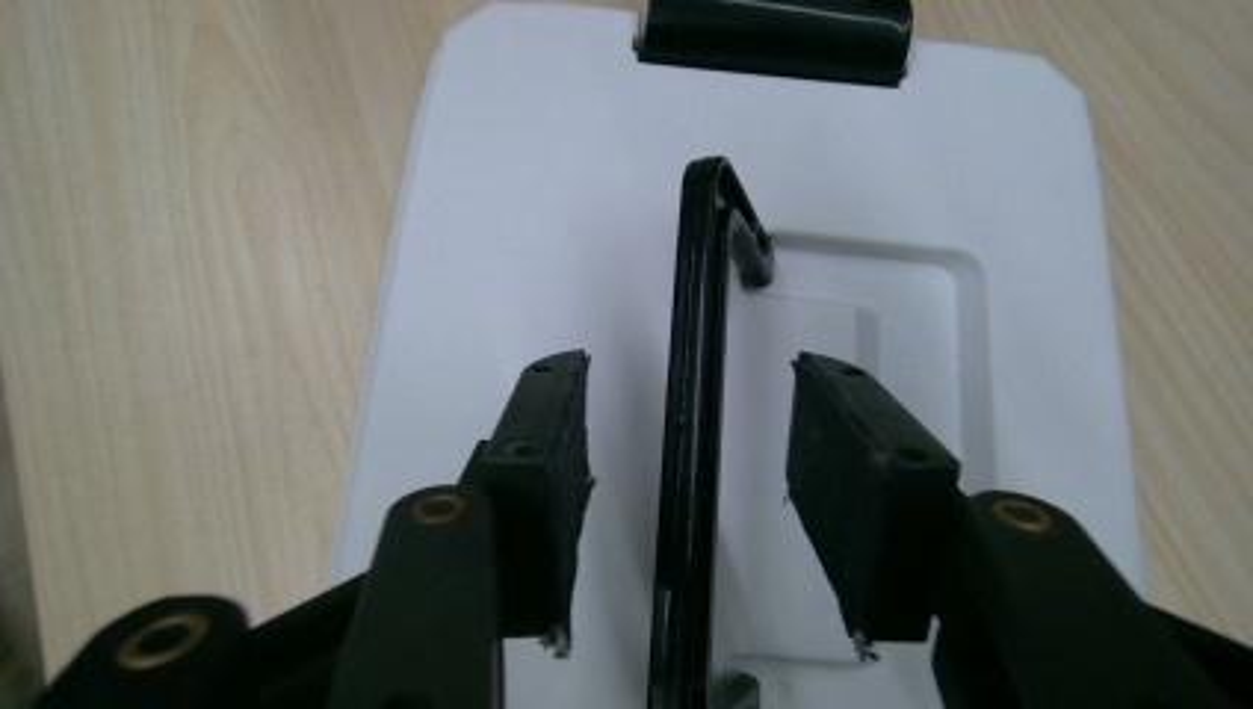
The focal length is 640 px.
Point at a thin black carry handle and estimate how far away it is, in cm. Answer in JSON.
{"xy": [695, 429], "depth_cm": 10.3}
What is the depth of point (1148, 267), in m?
0.191
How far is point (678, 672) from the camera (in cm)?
9.8
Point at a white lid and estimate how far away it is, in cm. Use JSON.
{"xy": [489, 252], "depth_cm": 15.3}
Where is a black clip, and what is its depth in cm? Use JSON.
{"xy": [772, 33], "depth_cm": 16.0}
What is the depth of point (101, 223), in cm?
18.3
